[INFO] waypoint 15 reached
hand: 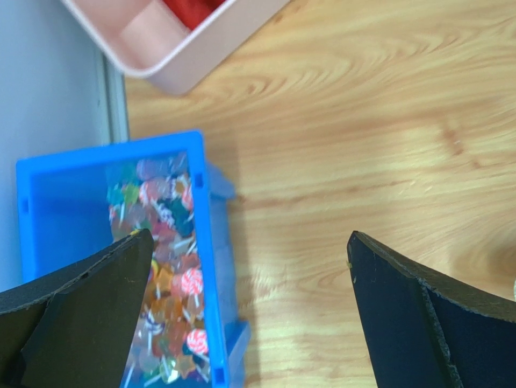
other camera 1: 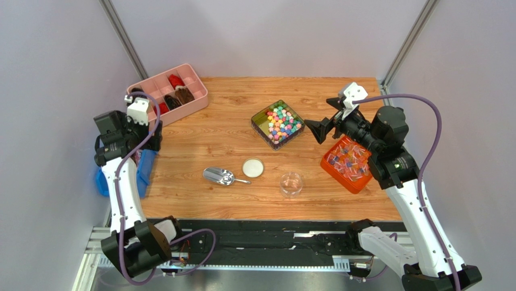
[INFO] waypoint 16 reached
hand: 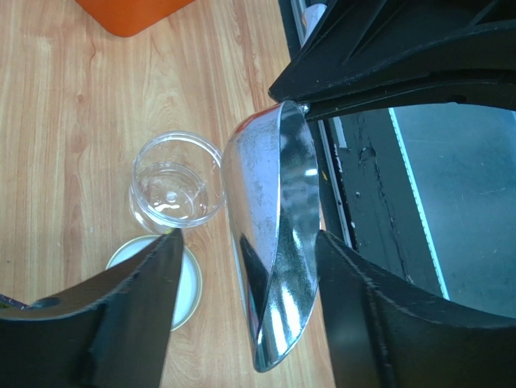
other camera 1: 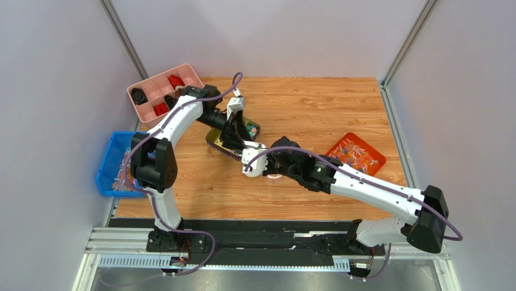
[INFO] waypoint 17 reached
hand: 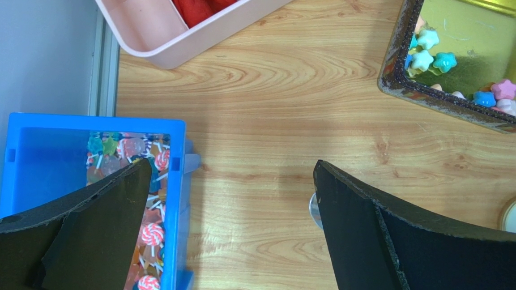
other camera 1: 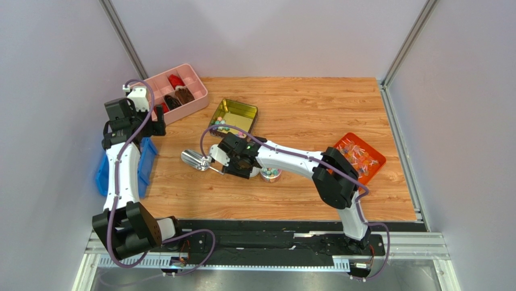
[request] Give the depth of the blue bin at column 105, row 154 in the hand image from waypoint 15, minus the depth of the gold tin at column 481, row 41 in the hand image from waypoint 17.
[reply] -0.085 m
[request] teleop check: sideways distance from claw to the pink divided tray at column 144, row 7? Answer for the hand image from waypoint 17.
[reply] left 0.114 m
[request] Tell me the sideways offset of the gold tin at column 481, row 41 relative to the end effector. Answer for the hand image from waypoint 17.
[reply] right 0.296 m
